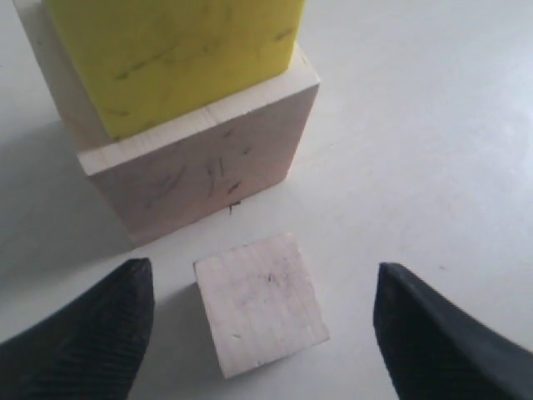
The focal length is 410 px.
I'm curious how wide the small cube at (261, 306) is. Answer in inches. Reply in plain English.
Best guess: 1.5 inches.
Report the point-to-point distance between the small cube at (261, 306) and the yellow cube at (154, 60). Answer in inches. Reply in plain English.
3.4 inches
